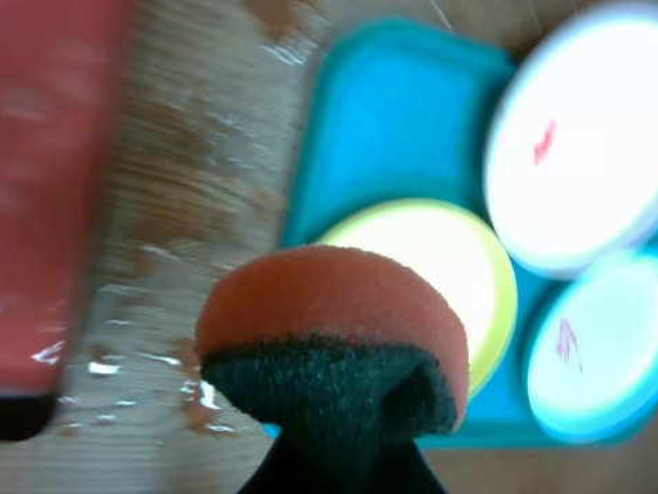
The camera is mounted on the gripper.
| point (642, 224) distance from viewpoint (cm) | 35.1 |
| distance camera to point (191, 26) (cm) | 24.7 |
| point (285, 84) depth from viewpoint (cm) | 26.9 |
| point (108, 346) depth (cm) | 28.9 |
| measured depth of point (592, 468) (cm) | 47.0 |
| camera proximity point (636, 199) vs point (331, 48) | point (331, 48) |
